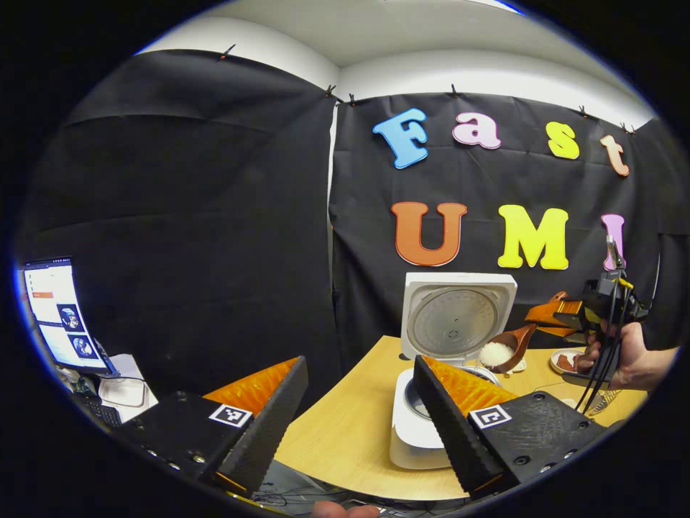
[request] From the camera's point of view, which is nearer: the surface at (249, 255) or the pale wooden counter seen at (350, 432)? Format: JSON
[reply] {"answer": "pale wooden counter seen at (350, 432)"}
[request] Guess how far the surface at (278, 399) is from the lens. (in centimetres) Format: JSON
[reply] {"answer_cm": 9.0}
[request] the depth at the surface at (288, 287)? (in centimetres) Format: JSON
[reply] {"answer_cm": 88.4}
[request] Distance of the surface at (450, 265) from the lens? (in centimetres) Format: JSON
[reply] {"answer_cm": 85.4}
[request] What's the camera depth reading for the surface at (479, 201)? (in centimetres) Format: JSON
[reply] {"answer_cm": 78.7}
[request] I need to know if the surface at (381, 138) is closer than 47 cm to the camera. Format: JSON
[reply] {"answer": false}
